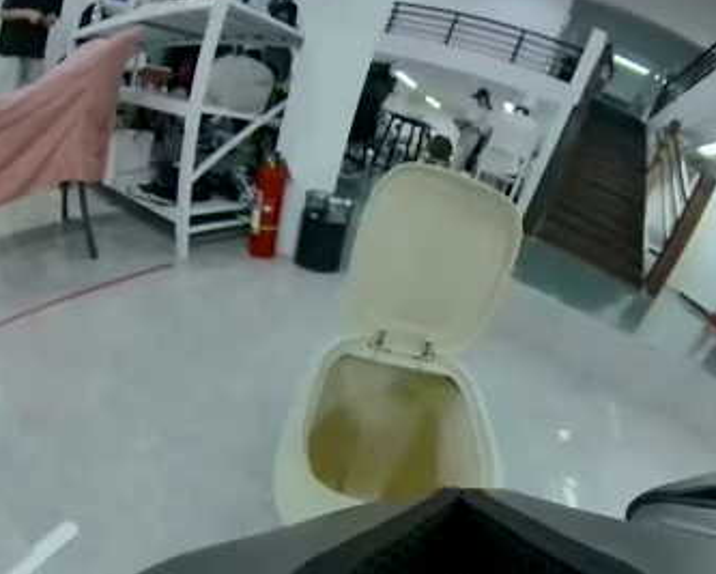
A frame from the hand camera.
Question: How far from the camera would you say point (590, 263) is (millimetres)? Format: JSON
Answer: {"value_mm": 2421}

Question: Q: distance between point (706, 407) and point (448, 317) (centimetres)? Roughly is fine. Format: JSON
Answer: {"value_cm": 160}

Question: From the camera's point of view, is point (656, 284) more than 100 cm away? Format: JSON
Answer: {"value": true}

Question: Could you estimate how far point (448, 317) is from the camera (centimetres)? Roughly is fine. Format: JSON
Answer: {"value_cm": 41}

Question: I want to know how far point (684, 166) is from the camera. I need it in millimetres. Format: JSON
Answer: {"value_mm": 2418}

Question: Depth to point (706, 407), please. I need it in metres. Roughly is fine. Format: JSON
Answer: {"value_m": 0.87}

